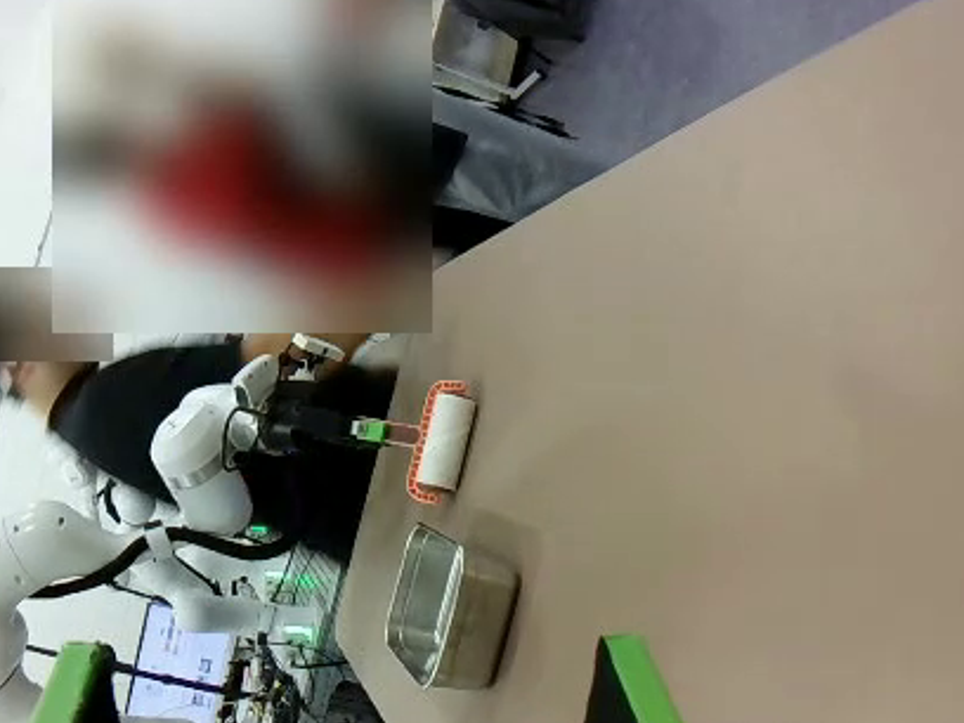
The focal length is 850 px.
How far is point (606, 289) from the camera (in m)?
0.679
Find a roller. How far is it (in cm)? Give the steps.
Pixel: (447, 407)
Endpoints: (428, 501), (456, 381)
Apparent size = sqrt((456 - 428)**2 + (501 - 381)**2) = 123 px
Physical size ~ 13.5 cm
Distance from the camera = focal length * physical size / apparent size = 850 * 13.5 / 123 = 93.3 cm
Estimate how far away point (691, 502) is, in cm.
48.5
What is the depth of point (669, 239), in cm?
58.9
